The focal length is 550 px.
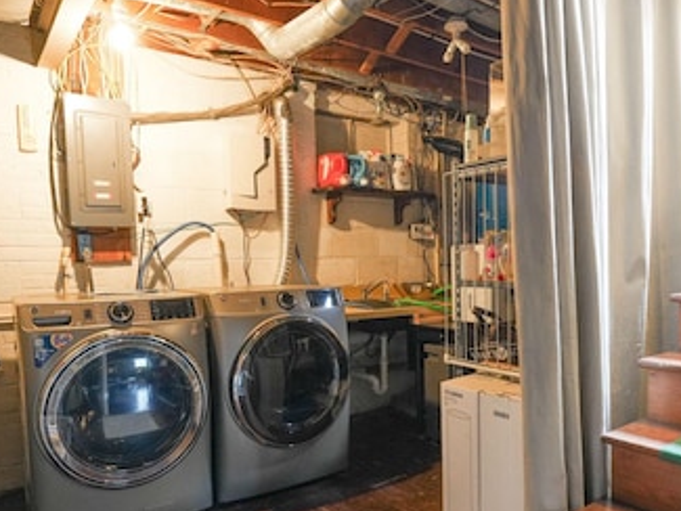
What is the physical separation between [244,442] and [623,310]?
5.91 feet

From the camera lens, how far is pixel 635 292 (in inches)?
72.8

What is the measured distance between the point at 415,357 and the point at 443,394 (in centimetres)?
189

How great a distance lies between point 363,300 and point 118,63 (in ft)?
6.92

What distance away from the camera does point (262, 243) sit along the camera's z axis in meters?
3.70

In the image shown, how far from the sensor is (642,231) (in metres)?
1.86

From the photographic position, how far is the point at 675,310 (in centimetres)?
205

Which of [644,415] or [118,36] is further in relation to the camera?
[118,36]

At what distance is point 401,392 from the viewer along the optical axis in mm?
4244

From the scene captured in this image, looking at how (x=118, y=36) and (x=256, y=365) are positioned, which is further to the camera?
(x=118, y=36)

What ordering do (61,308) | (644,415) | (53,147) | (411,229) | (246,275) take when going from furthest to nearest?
(411,229)
(246,275)
(53,147)
(61,308)
(644,415)

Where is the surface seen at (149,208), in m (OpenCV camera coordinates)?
(-1.08, -0.26, 3.33)

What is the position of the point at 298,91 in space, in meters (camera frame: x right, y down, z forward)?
(-0.26, -1.09, 3.84)

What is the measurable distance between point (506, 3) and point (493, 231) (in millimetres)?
842

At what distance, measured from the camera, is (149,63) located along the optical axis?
3.38 m

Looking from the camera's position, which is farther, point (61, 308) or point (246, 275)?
point (246, 275)

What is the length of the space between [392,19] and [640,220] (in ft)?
6.23

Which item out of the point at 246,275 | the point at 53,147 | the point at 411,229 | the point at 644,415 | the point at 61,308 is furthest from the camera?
the point at 411,229

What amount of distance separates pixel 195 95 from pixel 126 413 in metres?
1.99

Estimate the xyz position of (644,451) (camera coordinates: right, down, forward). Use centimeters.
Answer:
(89, 57, 147)

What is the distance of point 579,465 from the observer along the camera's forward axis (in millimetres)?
1593

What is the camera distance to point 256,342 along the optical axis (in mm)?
2633

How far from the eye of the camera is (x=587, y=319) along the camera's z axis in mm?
1671
